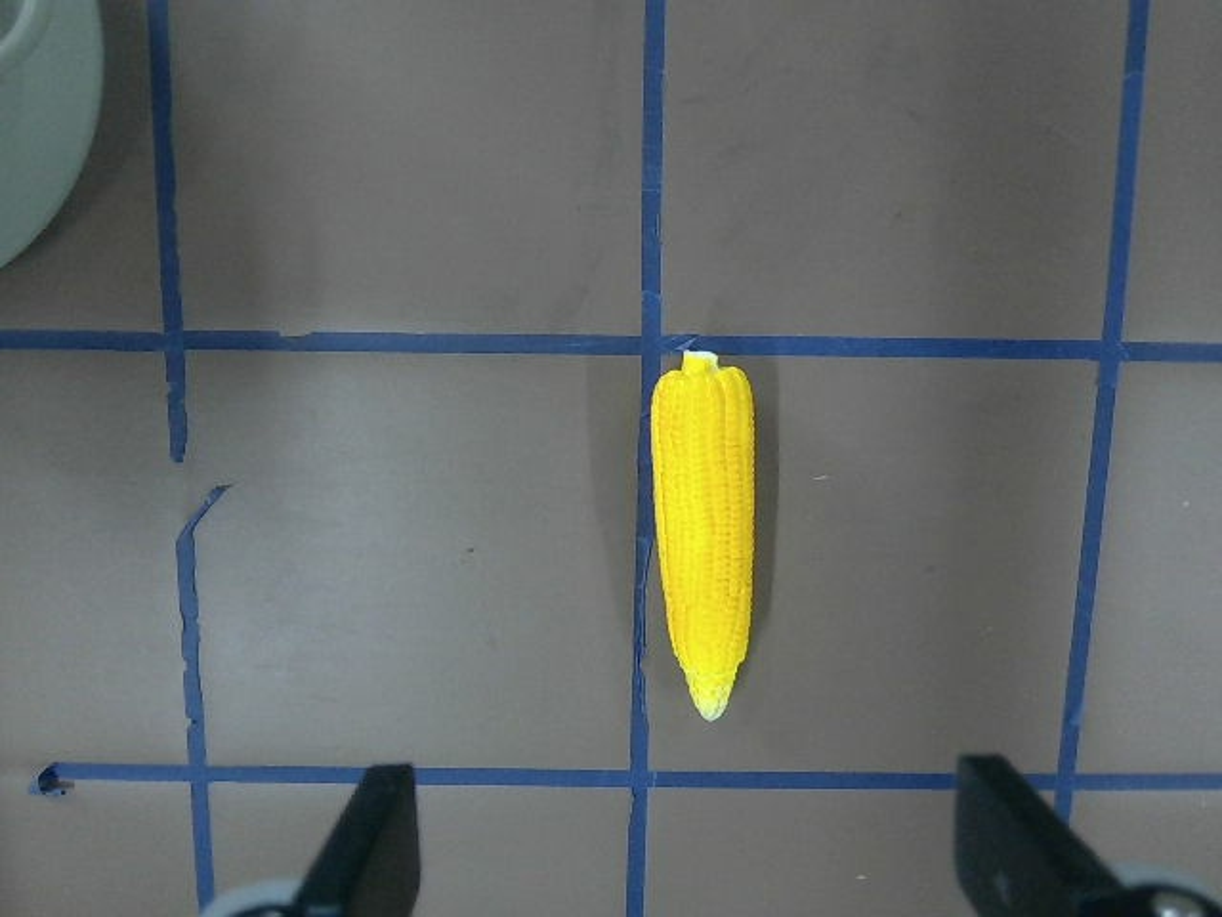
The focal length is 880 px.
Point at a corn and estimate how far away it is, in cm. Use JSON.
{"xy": [701, 419], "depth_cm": 41.3}
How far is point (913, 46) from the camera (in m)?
0.431
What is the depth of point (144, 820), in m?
0.494
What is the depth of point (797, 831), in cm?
49.6
